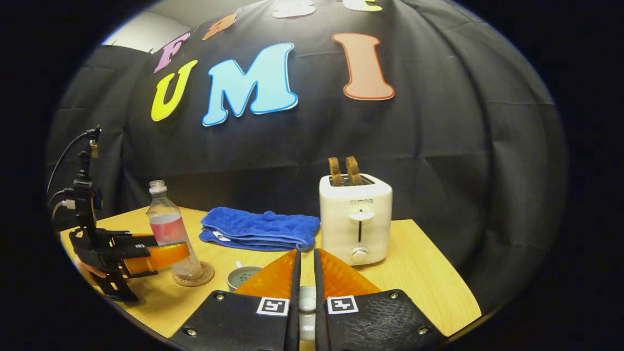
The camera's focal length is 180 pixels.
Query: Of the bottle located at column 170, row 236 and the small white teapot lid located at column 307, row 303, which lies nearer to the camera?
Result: the small white teapot lid
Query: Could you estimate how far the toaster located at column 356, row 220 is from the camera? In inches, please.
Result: 10.0 in
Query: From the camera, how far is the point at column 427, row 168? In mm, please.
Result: 427 mm
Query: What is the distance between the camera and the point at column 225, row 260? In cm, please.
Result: 28.6 cm
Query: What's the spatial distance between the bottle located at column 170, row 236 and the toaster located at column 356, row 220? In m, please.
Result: 0.286 m
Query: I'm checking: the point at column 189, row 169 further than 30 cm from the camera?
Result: yes
